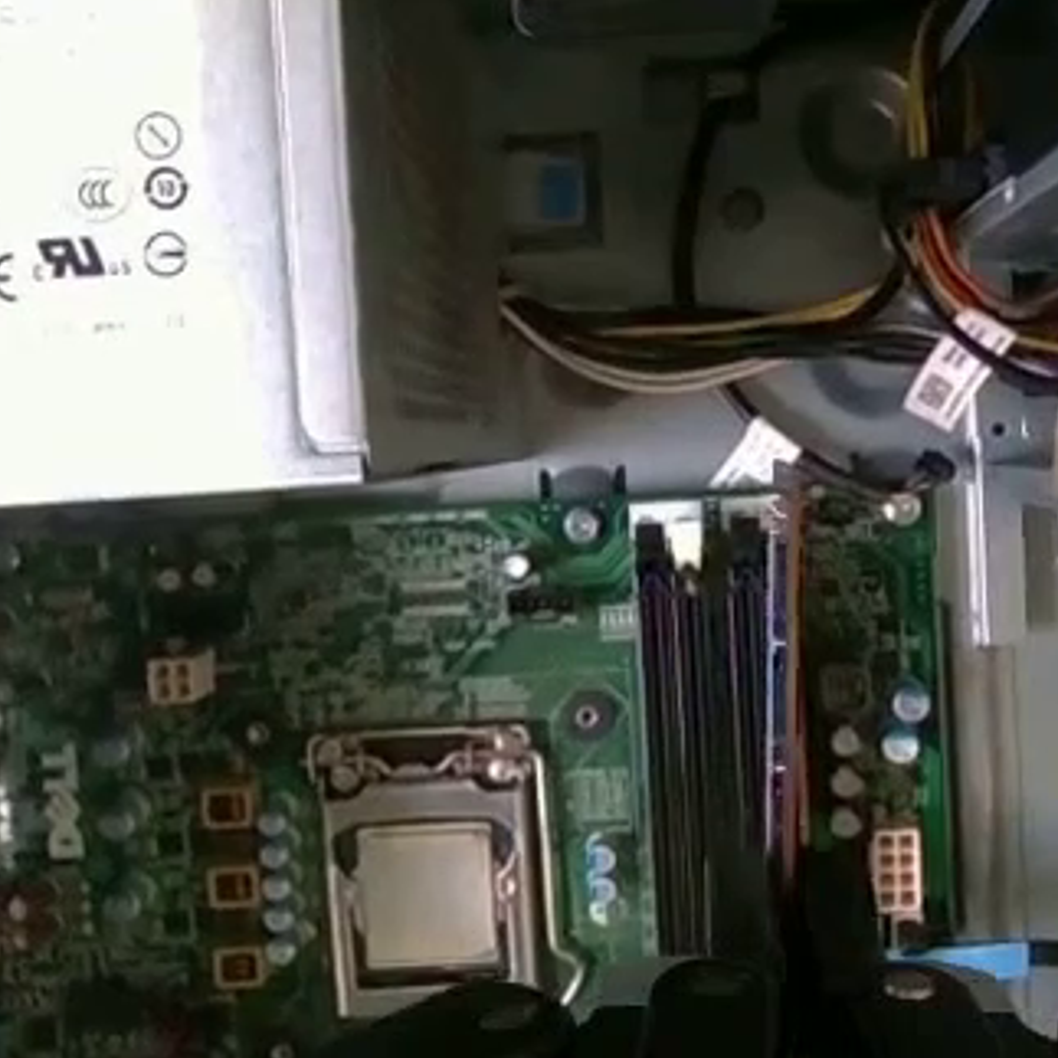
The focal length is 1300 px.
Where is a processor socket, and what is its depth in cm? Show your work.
Position in the image: (437, 810)
Edges: (328, 878), (549, 856)
Span in pixels = √((549 - 328)² + (878 - 856)²) = 222 px
Actual span ≈ 5.0 cm
Distance from the camera = focal length · actual span / span in pixels = 1300 · 5.0 / 222 = 29.3 cm
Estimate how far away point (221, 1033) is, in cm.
29.7
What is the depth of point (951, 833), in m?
0.307
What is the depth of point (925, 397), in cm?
26.7
